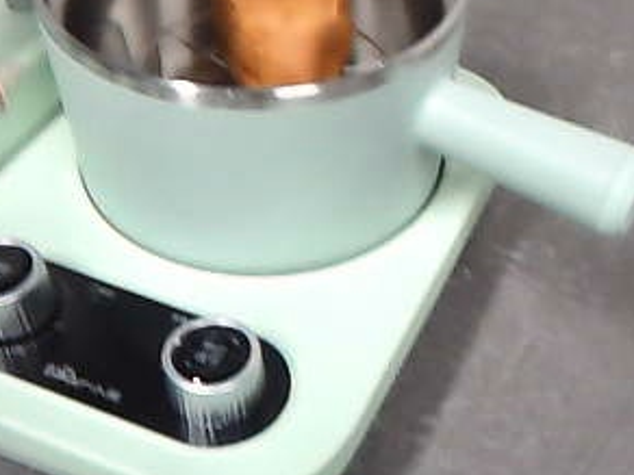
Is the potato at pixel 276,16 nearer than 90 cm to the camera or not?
Yes.
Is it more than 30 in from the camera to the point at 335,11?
No.
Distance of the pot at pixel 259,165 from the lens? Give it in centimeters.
About 33.5 cm.
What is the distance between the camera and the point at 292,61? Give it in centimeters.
About 36.6 cm.
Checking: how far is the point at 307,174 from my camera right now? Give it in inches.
About 13.4 in.
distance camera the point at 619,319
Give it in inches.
About 16.9 in.
